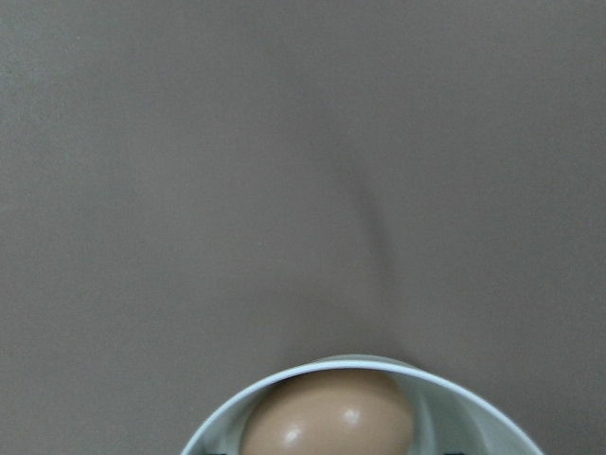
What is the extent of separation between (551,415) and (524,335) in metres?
0.031

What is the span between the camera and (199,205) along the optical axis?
0.175 metres

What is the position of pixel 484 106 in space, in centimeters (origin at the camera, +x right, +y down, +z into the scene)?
(6.6, -4.5, 16.0)

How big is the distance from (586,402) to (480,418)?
0.143ft

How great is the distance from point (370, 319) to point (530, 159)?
8.2 cm

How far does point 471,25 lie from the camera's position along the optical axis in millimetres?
160

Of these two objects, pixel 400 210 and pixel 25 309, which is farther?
pixel 25 309

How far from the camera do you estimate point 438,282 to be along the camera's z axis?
163 mm

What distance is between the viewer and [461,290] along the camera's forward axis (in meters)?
0.162

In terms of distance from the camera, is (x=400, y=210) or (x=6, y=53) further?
(x=6, y=53)

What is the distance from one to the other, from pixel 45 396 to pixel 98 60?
142mm

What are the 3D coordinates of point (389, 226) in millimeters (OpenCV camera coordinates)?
(32, -2, 165)

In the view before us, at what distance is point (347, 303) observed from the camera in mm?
167

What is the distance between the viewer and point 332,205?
16.8 centimetres

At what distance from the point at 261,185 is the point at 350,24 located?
0.069 meters

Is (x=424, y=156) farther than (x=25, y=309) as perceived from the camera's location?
No

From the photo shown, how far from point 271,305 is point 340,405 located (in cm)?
5.0

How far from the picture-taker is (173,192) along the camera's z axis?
17.6 centimetres

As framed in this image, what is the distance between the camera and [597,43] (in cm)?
15.4

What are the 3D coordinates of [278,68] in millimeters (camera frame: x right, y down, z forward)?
(-9, -62, 170)

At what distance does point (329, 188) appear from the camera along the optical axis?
16.8 cm
